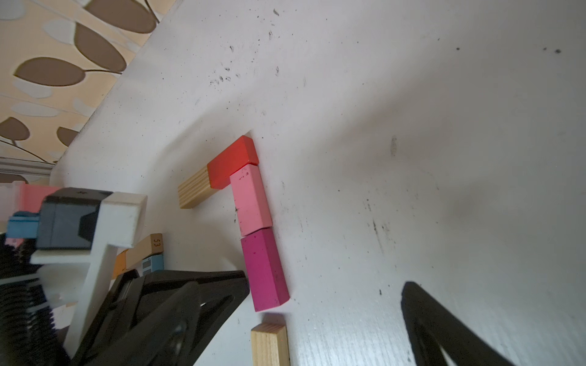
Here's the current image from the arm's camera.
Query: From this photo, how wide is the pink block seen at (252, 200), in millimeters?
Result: about 33 millimeters
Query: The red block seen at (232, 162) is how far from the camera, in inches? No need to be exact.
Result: about 9 inches
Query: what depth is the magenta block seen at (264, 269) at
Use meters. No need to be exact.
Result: about 0.18 meters
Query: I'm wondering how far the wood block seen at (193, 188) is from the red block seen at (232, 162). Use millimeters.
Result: about 71 millimeters
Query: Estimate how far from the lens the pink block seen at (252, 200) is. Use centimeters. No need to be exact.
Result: about 20 centimeters
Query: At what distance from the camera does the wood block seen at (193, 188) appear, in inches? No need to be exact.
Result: about 10 inches
